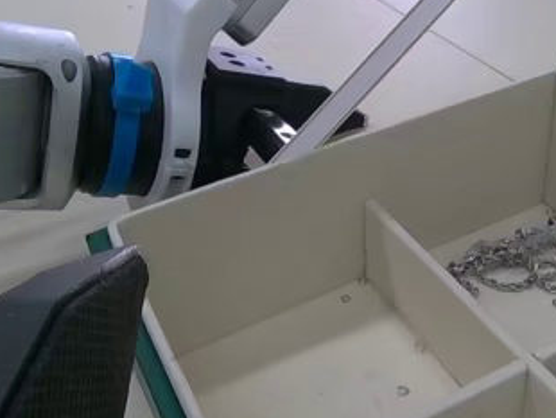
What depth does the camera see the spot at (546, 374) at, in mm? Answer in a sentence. Looking through the camera, the spot at (546, 374) is about 167 mm away.
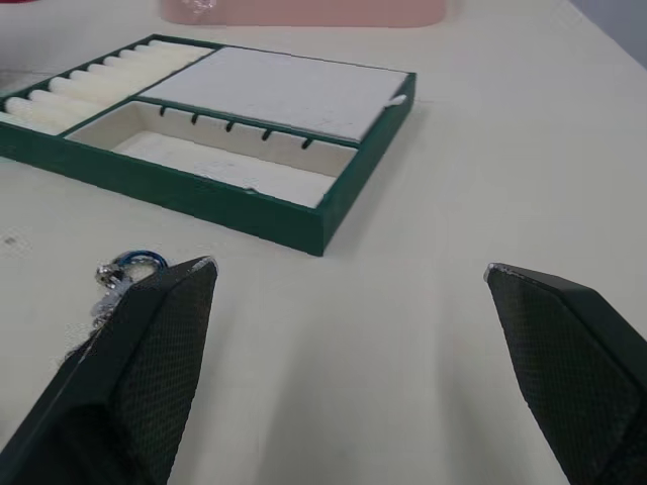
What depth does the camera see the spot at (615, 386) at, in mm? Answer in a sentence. Looking through the camera, the spot at (615, 386) is about 60 mm away.
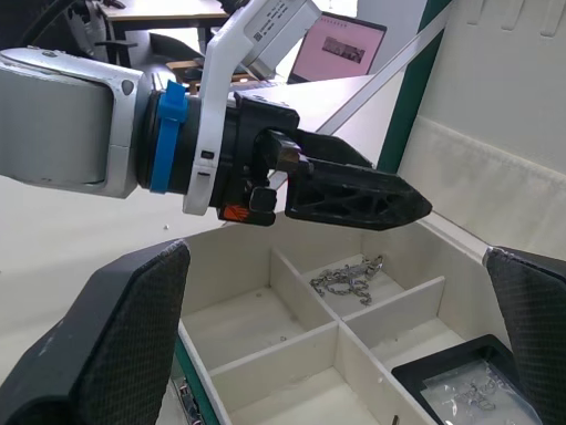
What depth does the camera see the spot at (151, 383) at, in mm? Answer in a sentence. Looking through the camera, the spot at (151, 383) is about 77 mm away.
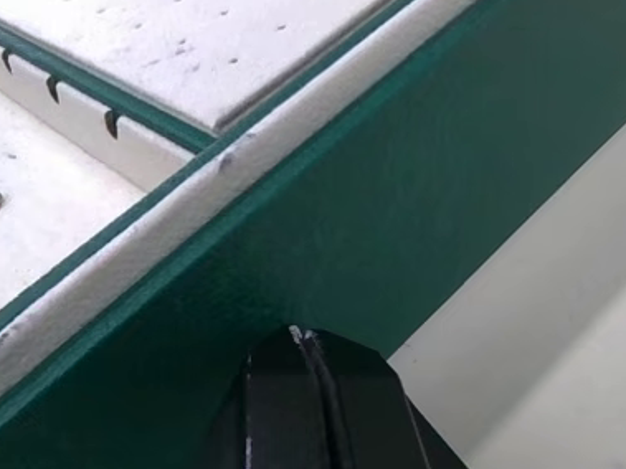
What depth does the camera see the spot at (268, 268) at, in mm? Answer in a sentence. Looking through the camera, the spot at (268, 268) is about 88 mm away.
